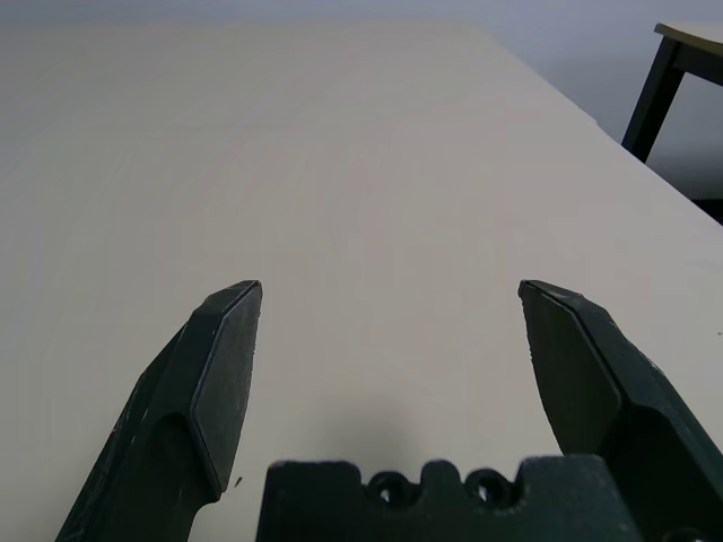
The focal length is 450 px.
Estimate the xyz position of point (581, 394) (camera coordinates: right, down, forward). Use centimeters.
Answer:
(4.7, 2.5, 9.1)

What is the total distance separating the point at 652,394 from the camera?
0.251ft

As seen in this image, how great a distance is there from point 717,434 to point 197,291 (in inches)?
8.75

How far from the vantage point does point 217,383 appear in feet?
0.29

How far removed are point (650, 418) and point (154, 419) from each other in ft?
0.27

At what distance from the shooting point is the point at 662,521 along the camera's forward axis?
2.79 inches

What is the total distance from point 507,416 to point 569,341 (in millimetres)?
77

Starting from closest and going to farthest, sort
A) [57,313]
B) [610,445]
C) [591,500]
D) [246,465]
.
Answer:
[591,500], [610,445], [246,465], [57,313]

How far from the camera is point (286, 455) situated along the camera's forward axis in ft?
0.51

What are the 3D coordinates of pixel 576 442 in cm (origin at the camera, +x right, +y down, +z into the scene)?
(4.6, 3.5, 9.1)

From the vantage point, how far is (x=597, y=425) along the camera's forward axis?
84 millimetres

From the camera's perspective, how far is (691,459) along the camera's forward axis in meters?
0.07

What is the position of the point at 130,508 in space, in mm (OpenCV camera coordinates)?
(-32, 34, 64)

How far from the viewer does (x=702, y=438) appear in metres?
0.07

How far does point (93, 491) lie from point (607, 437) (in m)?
0.09

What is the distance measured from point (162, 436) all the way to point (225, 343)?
0.02 meters

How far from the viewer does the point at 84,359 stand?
0.615 ft

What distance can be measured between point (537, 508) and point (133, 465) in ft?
0.19

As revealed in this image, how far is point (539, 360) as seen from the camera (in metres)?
0.11

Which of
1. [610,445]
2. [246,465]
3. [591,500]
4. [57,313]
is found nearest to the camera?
[591,500]

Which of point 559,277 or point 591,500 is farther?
point 559,277

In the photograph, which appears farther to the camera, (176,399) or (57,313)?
(57,313)
